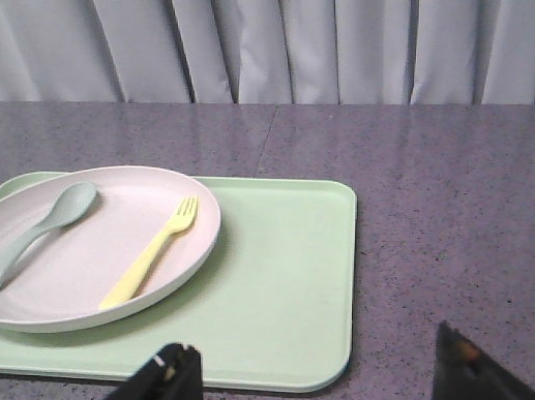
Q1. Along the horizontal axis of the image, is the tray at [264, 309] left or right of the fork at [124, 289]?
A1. Right

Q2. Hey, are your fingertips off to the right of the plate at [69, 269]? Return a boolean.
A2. True

